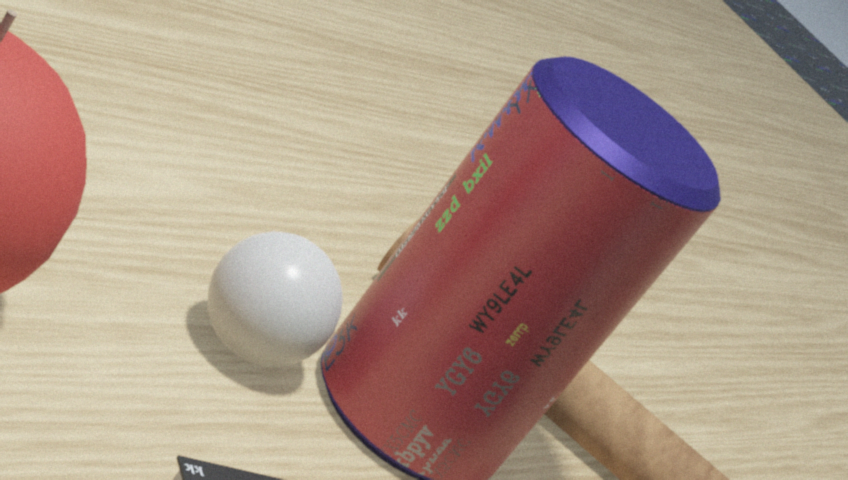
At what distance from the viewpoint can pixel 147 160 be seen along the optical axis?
21.80 inches

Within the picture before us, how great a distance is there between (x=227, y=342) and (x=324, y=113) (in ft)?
0.670

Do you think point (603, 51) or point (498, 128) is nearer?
point (498, 128)

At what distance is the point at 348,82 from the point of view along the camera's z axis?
0.709 m

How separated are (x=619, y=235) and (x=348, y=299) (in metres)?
0.135

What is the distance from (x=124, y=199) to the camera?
52.6 cm

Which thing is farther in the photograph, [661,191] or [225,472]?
[661,191]

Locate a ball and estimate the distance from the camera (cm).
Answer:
(274, 299), 47.0 cm

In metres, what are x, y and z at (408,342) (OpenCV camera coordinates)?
(-0.004, 0.030, 0.479)

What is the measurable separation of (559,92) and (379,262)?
0.157 m

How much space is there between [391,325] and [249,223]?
0.097 meters

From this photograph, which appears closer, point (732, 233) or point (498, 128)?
point (498, 128)

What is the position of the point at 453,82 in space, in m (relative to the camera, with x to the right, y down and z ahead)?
(0.014, -0.074, 0.784)

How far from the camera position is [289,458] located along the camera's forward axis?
0.468 meters

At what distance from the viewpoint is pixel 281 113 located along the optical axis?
0.645m

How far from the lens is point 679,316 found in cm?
72.1

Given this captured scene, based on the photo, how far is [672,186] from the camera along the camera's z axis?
45.0 centimetres

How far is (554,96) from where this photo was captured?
454mm
